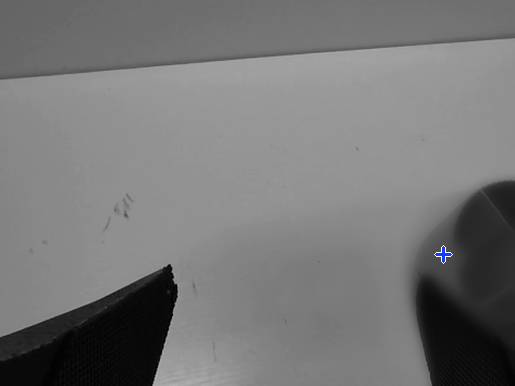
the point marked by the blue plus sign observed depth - 13 inches.
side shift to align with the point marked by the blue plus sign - 4 inches to the right.
